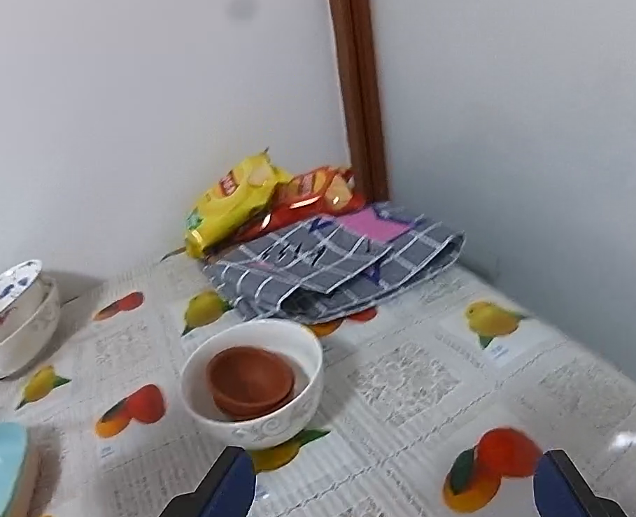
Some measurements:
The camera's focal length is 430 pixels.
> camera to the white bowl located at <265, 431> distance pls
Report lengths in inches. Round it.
11 inches
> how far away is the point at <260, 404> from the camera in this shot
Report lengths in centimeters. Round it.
31 centimeters
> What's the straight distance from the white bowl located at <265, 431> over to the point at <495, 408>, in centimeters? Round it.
19 centimeters
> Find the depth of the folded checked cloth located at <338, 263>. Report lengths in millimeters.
512 millimeters
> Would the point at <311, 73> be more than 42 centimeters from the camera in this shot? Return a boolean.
true
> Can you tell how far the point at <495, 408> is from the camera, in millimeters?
314 millimeters
